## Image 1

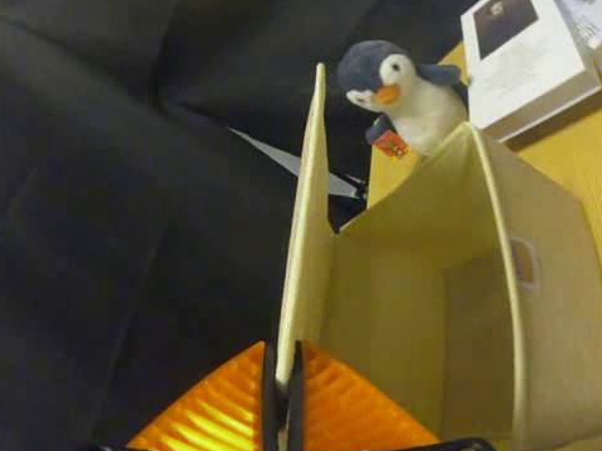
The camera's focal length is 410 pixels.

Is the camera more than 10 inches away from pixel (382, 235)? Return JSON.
{"value": true}
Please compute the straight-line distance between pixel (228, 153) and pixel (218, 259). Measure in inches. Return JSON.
{"value_in": 13.1}
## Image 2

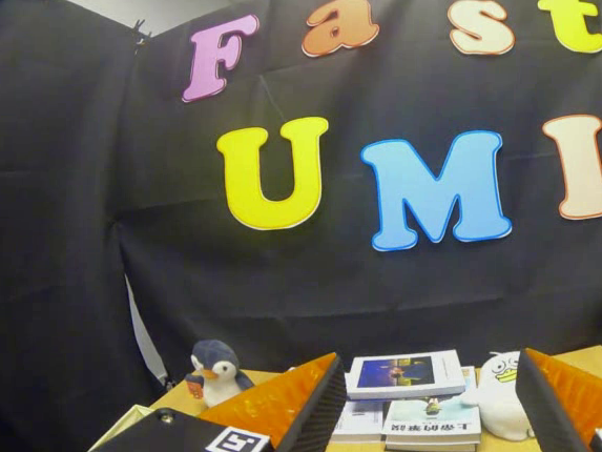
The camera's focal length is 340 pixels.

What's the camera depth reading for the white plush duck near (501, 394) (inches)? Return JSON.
{"value_in": 16.9}
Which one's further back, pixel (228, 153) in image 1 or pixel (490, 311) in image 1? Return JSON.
{"value": "pixel (228, 153) in image 1"}
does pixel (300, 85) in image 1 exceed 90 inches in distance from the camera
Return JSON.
{"value": false}
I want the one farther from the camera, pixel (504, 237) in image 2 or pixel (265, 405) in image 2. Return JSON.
{"value": "pixel (504, 237) in image 2"}
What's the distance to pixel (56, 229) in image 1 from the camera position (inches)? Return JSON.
{"value_in": 31.9}
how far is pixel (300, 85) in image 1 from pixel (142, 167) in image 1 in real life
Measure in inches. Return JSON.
{"value_in": 18.1}
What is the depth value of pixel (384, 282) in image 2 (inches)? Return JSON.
{"value_in": 34.2}
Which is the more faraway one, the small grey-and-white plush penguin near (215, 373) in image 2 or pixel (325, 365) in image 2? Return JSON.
{"value": "small grey-and-white plush penguin near (215, 373) in image 2"}
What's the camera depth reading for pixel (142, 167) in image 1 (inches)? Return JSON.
{"value_in": 38.4}
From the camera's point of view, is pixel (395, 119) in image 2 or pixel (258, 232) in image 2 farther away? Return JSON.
{"value": "pixel (258, 232) in image 2"}
